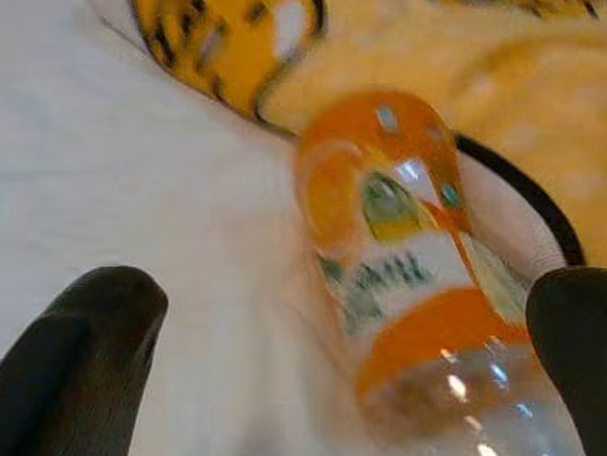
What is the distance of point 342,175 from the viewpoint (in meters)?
0.173

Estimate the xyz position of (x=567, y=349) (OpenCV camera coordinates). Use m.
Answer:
(0.042, 0.019, 0.091)

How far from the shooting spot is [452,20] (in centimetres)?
25.4

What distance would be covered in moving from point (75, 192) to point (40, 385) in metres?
0.197

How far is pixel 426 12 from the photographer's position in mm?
265

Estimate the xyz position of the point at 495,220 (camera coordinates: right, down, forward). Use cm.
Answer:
(6.5, -0.2, 19.4)

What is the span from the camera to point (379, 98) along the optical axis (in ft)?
0.603

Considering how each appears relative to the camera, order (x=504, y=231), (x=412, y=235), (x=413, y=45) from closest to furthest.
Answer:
(x=412, y=235) → (x=504, y=231) → (x=413, y=45)

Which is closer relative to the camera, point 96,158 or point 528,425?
point 528,425

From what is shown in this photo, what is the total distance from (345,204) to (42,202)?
0.142 meters

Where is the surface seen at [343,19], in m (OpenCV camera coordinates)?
(0.019, -0.095, 0.267)

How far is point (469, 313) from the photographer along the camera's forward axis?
138mm

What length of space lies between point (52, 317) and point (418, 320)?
0.293 feet

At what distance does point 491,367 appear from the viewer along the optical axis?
13.5 cm

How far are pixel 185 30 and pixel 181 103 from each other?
40mm

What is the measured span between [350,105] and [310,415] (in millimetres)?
96

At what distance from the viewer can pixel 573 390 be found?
0.295 feet

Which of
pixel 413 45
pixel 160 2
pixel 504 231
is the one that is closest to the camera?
pixel 504 231

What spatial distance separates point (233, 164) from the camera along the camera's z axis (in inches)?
9.97

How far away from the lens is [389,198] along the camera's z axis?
16.2 cm

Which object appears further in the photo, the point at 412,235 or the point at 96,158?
the point at 96,158

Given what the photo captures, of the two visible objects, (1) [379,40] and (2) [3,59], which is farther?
(2) [3,59]

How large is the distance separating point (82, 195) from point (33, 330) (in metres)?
0.182
